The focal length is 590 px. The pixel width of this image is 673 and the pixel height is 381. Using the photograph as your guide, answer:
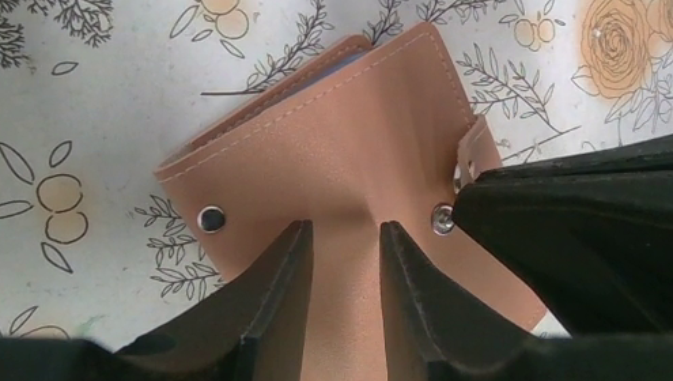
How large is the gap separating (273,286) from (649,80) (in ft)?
0.644

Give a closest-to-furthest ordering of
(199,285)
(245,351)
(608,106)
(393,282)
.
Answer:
1. (245,351)
2. (393,282)
3. (199,285)
4. (608,106)

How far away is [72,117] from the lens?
13.5cm

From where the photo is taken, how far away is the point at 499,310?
0.581 feet

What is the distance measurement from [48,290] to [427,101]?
10.5cm

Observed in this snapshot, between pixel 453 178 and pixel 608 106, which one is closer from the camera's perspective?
pixel 453 178

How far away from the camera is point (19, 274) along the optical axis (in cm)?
13.4

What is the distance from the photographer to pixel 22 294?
135mm

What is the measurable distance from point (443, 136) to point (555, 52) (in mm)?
70

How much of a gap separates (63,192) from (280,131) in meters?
0.052

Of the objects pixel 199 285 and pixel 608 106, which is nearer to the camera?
pixel 199 285

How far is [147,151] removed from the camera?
0.470 ft

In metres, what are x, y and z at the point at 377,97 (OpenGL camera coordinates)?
(0.011, 0.024, -0.152)

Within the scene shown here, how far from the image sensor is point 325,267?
155mm

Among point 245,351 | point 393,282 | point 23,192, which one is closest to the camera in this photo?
point 245,351

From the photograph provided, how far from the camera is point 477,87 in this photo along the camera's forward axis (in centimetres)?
18.8

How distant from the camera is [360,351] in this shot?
16.4 cm

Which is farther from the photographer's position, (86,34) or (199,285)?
(199,285)

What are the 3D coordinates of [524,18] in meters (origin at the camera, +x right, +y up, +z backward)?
(0.064, 0.058, -0.193)

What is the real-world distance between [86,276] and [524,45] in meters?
0.151

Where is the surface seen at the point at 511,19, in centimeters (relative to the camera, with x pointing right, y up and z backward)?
(5.9, 5.7, -19.1)

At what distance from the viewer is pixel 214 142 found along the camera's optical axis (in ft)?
0.460
